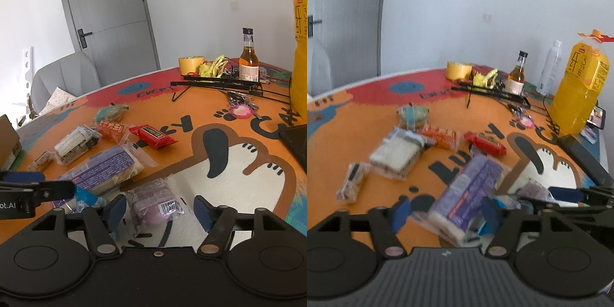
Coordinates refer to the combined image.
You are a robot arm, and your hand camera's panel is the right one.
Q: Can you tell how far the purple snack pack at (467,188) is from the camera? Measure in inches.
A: 7.2 inches
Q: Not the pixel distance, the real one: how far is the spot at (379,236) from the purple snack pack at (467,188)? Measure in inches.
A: 4.9 inches
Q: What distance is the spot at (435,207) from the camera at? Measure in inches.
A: 6.3 inches
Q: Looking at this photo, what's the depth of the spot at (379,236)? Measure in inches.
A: 2.5 inches
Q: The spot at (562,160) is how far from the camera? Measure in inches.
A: 12.1 inches
